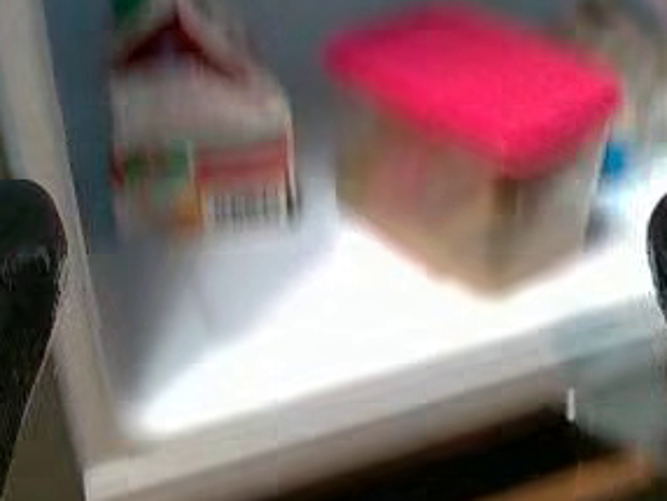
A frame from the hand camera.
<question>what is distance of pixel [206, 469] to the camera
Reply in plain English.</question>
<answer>Measured from the camera, pixel [206, 469] is 28.0 centimetres away.</answer>
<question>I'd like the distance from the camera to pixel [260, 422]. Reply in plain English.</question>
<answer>Pixel [260, 422] is at a depth of 29.1 centimetres.</answer>
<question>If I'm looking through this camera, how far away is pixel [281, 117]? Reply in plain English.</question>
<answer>The range from the camera to pixel [281, 117] is 32.9 centimetres.</answer>
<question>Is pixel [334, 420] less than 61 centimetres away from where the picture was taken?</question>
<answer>Yes.</answer>
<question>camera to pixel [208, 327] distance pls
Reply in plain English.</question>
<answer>Pixel [208, 327] lies at roughly 31.5 centimetres from the camera.</answer>
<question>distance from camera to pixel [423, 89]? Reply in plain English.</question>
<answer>The distance from the camera to pixel [423, 89] is 31.7 centimetres.</answer>
